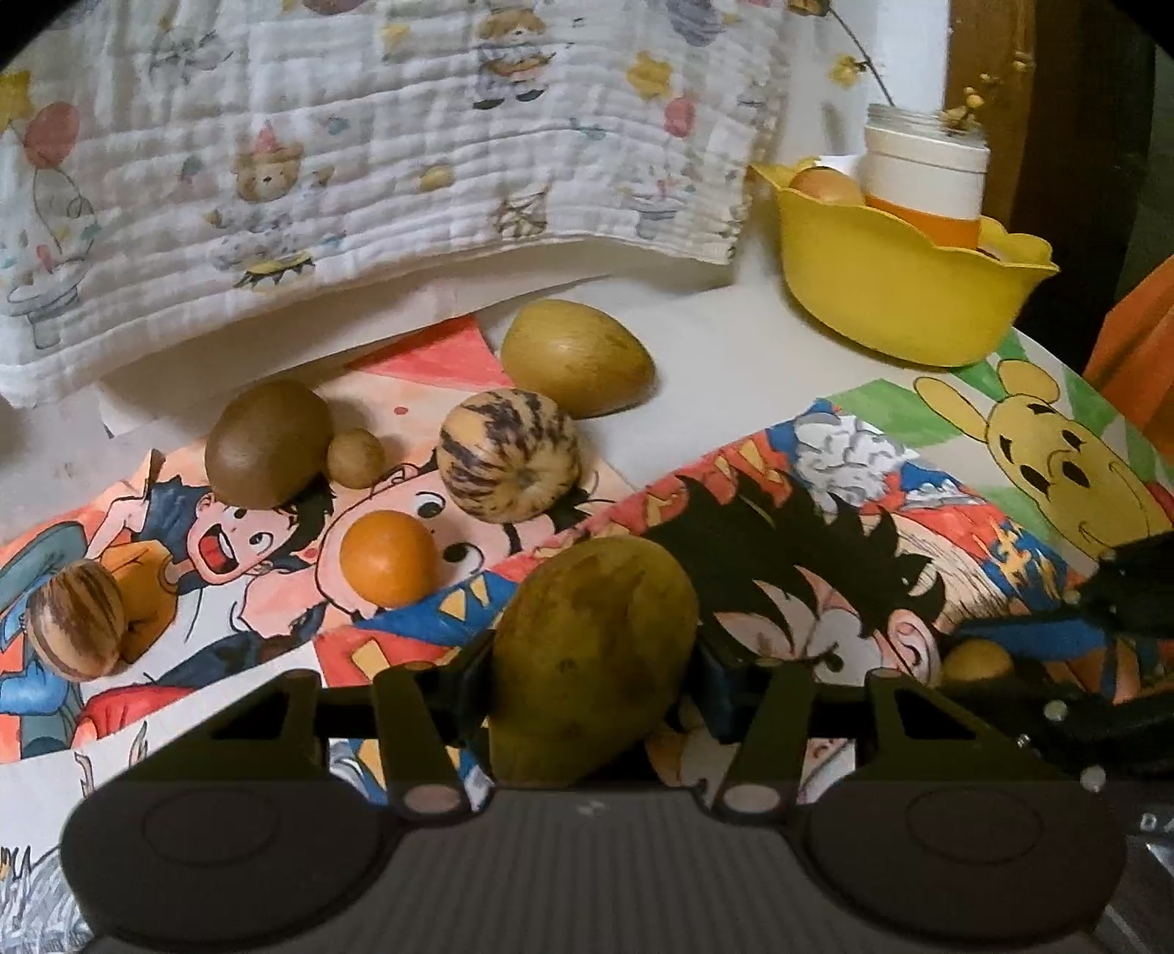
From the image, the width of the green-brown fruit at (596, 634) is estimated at 4.7 cm.
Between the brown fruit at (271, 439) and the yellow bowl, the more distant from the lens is the yellow bowl.
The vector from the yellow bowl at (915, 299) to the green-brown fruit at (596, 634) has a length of 26.9 cm.
